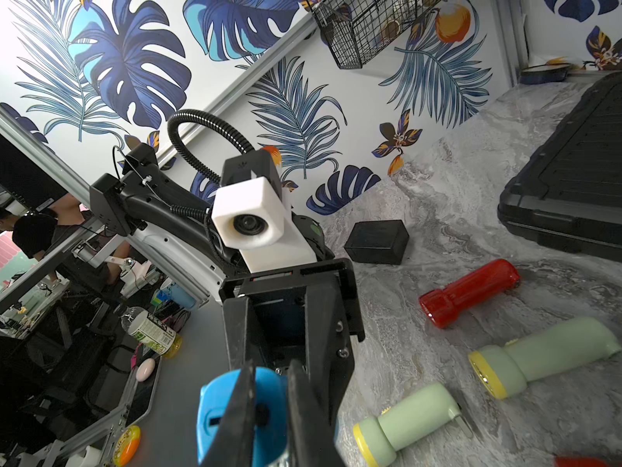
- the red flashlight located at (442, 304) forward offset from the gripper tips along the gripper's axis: 22.1 centimeters.
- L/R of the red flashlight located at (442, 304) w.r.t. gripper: Right.
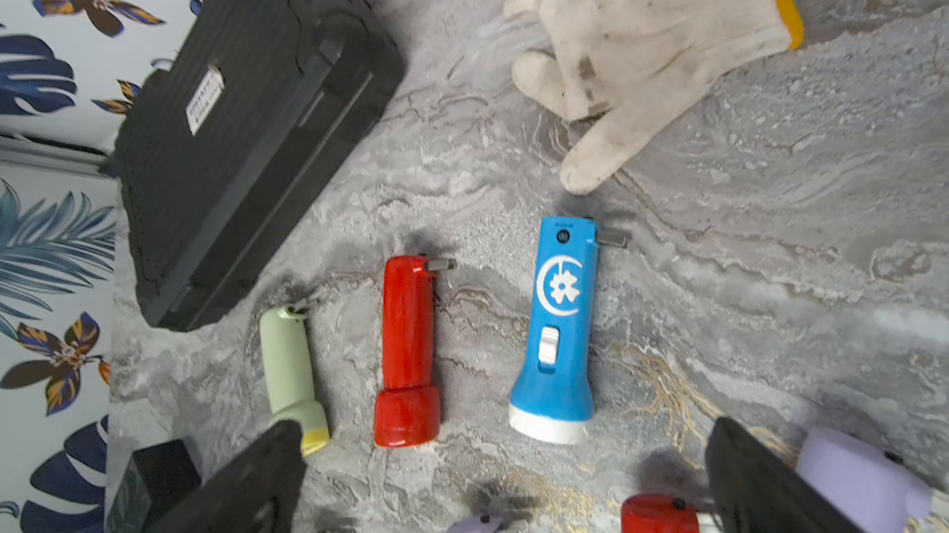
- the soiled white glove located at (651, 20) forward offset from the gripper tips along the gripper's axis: 20.7 centimeters.
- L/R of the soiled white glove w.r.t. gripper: Right.
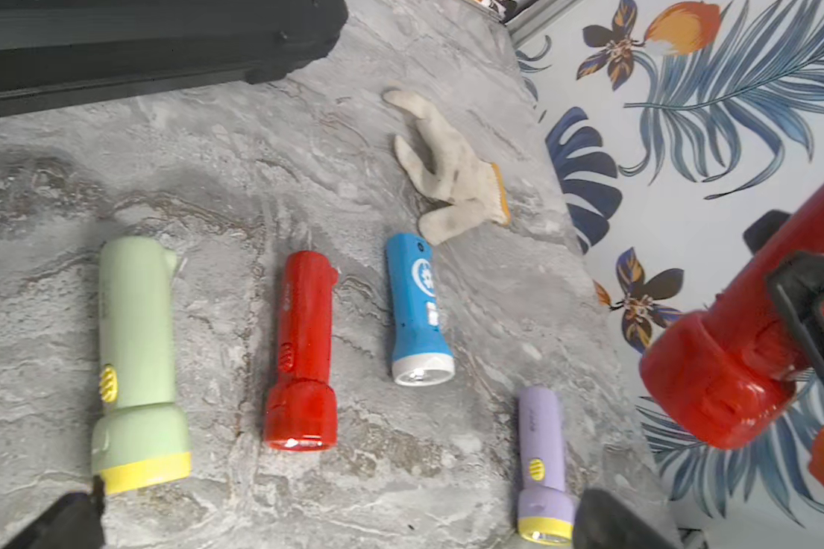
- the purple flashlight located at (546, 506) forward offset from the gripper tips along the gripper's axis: 20.8 centimeters.
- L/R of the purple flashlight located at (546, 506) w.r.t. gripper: Right.
